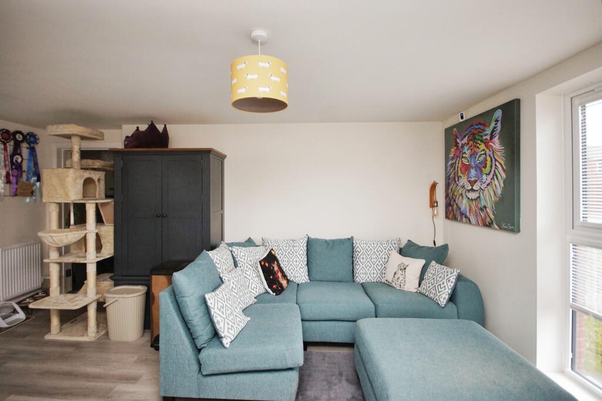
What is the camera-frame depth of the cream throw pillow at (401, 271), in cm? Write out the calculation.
Edges: (385, 266), (420, 277)
Real span across the line of sight: about 41.4 cm
Apparent span = sqrt((420 - 385)^2 + (277 - 266)^2) = 37 px
Focal length: about 250 px
Depth = focal length * real span / apparent span = 250 * 41.4 / 37 = 279.7 cm
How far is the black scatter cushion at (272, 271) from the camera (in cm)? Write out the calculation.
Edges: (264, 256), (282, 292)
Real span across the line of sight: about 43.9 cm
Apparent span = sqrt((282 - 264)^2 + (292 - 256)^2) = 40 px
Depth = focal length * real span / apparent span = 250 * 43.9 / 40 = 274.4 cm
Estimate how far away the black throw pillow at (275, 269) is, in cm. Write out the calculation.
Edges: (264, 256), (282, 292)
Real span across the line of sight: about 44.1 cm
Apparent span = sqrt((282 - 264)^2 + (292 - 256)^2) = 40 px
Depth = focal length * real span / apparent span = 250 * 44.1 / 40 = 275.6 cm
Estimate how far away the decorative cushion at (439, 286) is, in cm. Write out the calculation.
Edges: (457, 268), (440, 307)
Real span across the line of sight: about 42.4 cm
Apparent span = sqrt((457 - 440)^2 + (307 - 268)^2) = 43 px
Depth = focal length * real span / apparent span = 250 * 42.4 / 43 = 246.5 cm
